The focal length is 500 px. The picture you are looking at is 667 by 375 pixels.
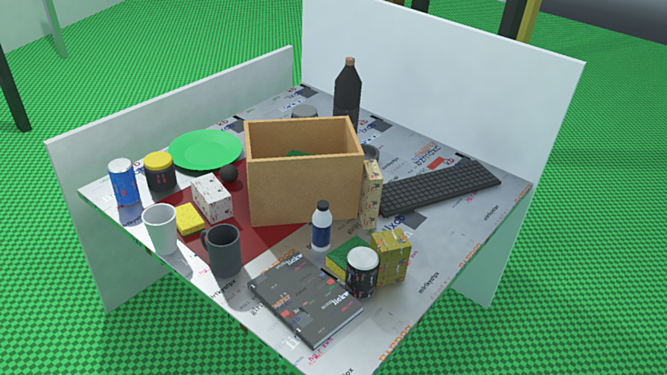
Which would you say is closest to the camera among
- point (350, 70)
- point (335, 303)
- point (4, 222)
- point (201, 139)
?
point (335, 303)

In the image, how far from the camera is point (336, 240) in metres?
1.344

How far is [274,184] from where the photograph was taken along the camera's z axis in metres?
1.287

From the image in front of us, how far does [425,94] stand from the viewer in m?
1.712

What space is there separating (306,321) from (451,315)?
3.340 ft

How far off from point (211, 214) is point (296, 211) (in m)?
0.232

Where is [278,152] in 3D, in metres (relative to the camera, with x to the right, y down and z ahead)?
(-0.163, -0.104, 1.455)

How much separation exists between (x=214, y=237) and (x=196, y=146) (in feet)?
1.737

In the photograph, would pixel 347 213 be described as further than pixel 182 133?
No

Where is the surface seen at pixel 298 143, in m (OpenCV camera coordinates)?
(-0.101, -0.128, 1.450)

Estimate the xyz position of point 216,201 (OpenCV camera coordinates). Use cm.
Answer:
(-31.3, 3.7, 132.9)

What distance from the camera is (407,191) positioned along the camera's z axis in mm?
1506

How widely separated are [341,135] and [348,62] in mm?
244

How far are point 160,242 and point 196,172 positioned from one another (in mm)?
366

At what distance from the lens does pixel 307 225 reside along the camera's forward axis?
1383 millimetres

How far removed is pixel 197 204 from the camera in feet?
4.645

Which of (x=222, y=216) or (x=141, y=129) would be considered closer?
(x=222, y=216)

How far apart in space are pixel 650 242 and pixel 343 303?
1916 mm

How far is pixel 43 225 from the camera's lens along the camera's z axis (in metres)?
2.223

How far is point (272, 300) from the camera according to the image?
114.9cm

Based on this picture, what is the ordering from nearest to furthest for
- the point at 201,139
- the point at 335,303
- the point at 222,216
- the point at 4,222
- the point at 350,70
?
the point at 335,303, the point at 222,216, the point at 350,70, the point at 201,139, the point at 4,222

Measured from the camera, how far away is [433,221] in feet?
4.686
